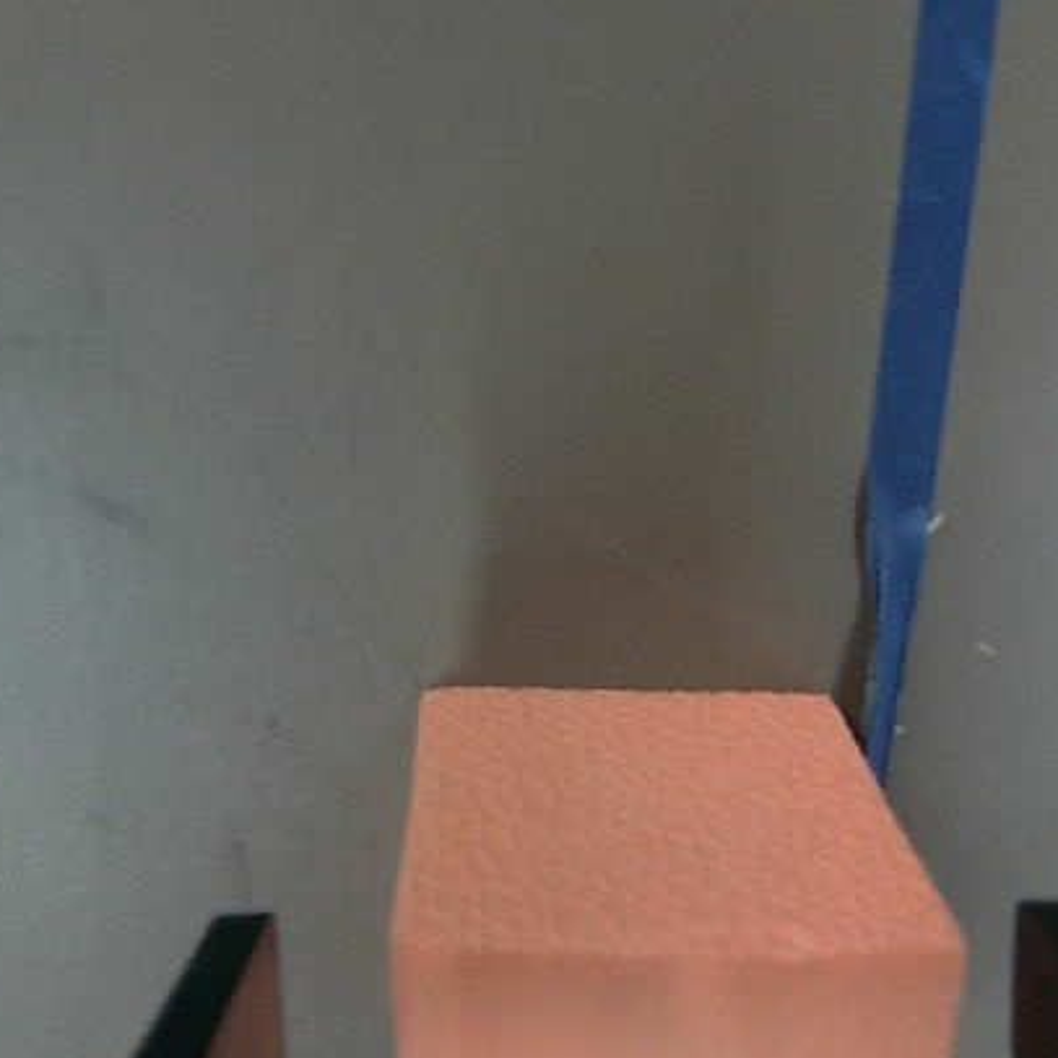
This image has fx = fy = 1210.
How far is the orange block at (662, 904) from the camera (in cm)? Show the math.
Real size ≈ 5.8 cm
Edge pixels: (396, 904), (942, 904)
Size in the image = 942 - 396 = 546 px
Depth = focal length × real size / size in the image = 1210 × 5.8 / 546 = 12.9 cm
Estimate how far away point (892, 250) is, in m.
0.160
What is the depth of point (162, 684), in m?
0.175
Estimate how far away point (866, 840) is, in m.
0.142
